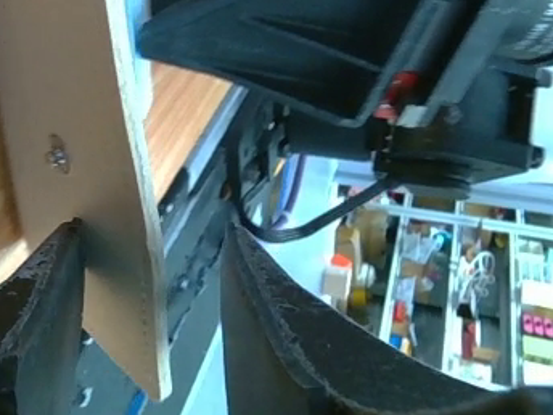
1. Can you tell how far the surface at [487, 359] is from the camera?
470.1 cm
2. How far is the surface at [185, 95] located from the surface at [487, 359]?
470.0 cm
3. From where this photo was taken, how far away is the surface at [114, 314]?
16.0 cm
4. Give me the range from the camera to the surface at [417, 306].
501.3 cm
